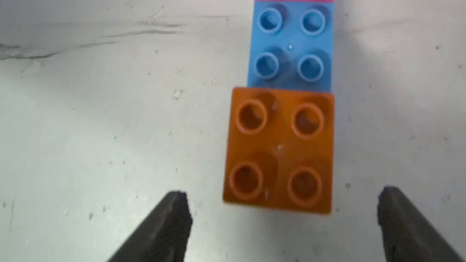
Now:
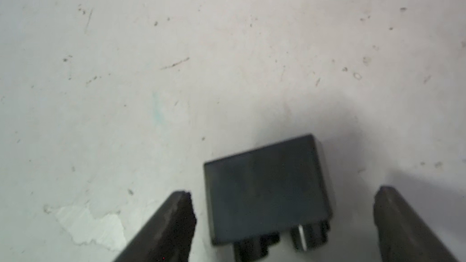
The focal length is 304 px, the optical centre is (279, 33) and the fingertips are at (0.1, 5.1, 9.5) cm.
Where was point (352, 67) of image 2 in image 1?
[302, 258]
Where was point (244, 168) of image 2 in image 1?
out of view
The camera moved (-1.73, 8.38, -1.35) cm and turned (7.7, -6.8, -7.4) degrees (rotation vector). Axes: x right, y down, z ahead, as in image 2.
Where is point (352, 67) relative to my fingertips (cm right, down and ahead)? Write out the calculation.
Same point in image 1: (302, 258)
Lens distortion: small
Corrected for the turn = (302, 258) rotated by (-7.7, 6.8, 7.4) degrees = (308, 336)
Shift in y = 336 - 67 = 269 px
Pixels from centre = 336 - 33 = 303 px
Depth = (focal length × move down - pixels from centre × move ahead) / shift = (304 × 8.38 - 303 × (-1.35)) / 269 = (2547.52 - (-409.05)) / 269 = 2956.57 / 269 = 11.0 cm
Right of the camera = (x - centre x) × depth / focal length = (352 - 279) × 11.0 / 304 = 2.6 cm
Down from the camera = (y - centre y) × depth / focal length = (67 - 33) × 11.0 / 304 = 1.2 cm
Offset = (right, down, depth) - fingertips = (2.6, 1.2, 11.0) - (0.1, 5.1, 9.5) = (2.5, -3.9, 1.5) cm
Between the fingers? no
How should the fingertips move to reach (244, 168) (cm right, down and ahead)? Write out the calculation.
Same point in image 1: out of view, so can't triangulate
Estimated depth ≈ 8.3 cm
Right of the camera ≈ -1.0 cm
Down from the camera ≈ 3.5 cm
Offset = (right, down, depth) - fingertips = (-1.0, 3.5, 8.3) - (0.1, 5.1, 9.5) = (-1.1, -1.6, -1.2) cm
Between the fingers? no
